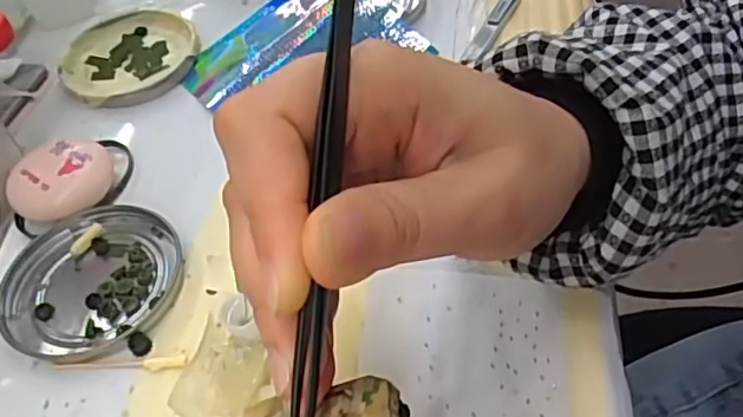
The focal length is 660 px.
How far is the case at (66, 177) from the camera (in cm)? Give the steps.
Edge pixels: (6, 181), (113, 181)
Physical size: about 5.4 cm
Size in the image = 113 - 6 = 107 px
Depth = focal length * physical size / size in the image = 660 * 5.4 / 107 = 33.3 cm
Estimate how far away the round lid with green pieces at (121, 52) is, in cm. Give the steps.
Edge pixels: (60, 82), (198, 37)
Physical size: about 8.9 cm
Size in the image = sqrt((198 - 60)^2 + (82 - 37)^2) = 145 px
Depth = focal length * physical size / size in the image = 660 * 8.9 / 145 = 40.5 cm
